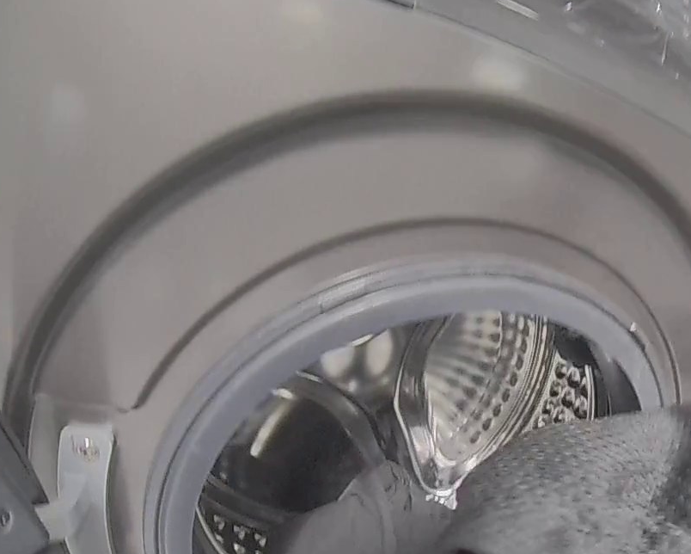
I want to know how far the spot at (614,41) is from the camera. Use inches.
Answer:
6.6in
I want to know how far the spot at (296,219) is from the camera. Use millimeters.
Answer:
184mm
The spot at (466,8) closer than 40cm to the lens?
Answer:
yes
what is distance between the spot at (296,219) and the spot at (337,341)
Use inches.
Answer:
2.0in
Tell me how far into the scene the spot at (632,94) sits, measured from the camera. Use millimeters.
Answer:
175mm
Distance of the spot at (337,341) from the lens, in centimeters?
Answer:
18.9cm
